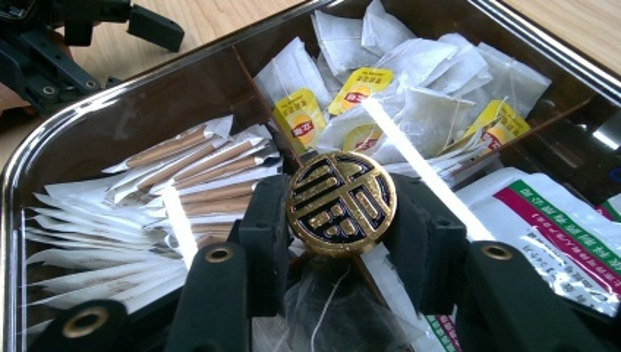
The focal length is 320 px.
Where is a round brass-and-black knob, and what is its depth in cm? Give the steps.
Position in the image: (340, 203)
Edge pixels: (341, 151), (341, 254)
Span in pixels = 254 - 151 = 103 px
Physical span ~ 3.1 cm
Distance = focal length * physical span / span in pixels = 320 * 3.1 / 103 = 9.6 cm
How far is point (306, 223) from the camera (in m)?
0.09
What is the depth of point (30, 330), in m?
0.12
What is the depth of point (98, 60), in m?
0.28
